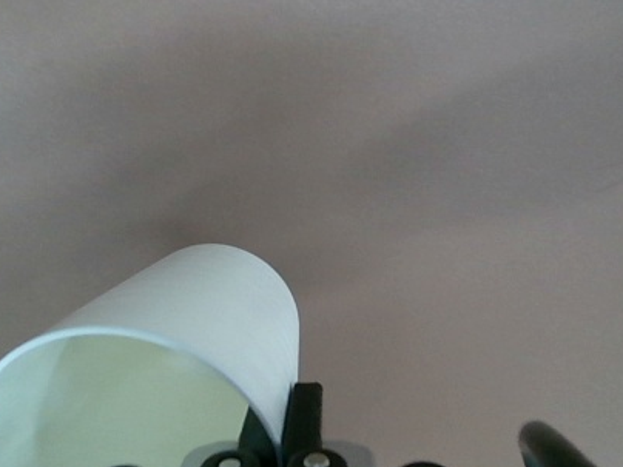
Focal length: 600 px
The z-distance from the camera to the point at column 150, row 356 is 0.21 m.
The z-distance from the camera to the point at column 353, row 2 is 0.27 m.
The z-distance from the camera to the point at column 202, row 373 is 0.21 m.
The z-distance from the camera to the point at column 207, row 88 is 0.28 m.
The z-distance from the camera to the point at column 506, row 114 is 0.29 m.
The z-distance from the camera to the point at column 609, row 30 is 0.27 m.
